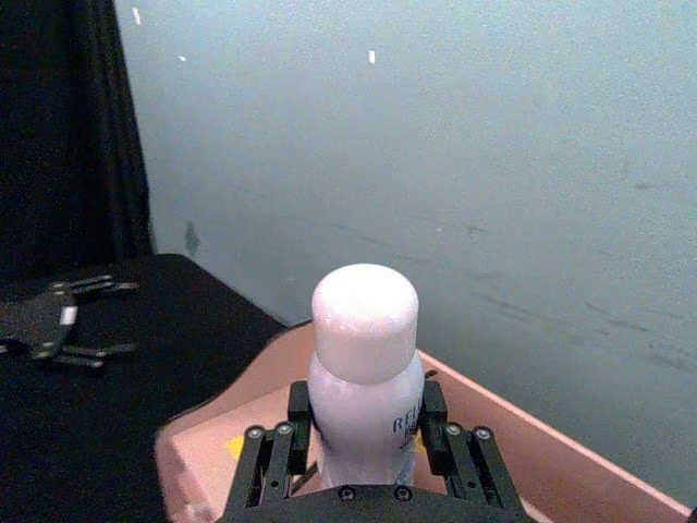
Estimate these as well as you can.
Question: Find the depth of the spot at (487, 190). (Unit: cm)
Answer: 35.5 centimeters

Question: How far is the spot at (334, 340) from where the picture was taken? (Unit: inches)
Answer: 4.9 inches

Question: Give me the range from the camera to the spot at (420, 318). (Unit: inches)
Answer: 17.4 inches

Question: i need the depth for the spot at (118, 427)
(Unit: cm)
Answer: 44.0 centimeters

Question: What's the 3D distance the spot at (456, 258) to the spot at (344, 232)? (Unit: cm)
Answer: 15.3 centimeters

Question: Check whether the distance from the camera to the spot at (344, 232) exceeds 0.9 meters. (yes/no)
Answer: no

